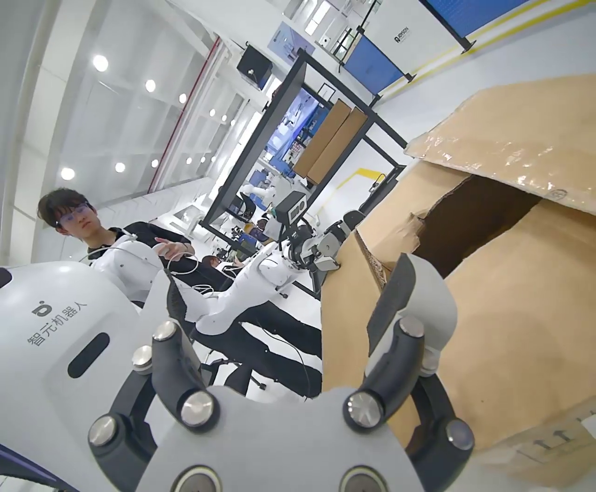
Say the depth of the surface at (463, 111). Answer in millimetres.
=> Around 262 mm.
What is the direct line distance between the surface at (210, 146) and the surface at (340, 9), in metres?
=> About 3.996 m.
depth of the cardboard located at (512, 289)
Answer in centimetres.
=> Close to 13.6 cm.
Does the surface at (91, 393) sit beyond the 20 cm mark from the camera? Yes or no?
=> yes
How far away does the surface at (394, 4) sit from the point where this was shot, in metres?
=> 2.375 m.
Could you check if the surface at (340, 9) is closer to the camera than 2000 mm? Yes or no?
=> no
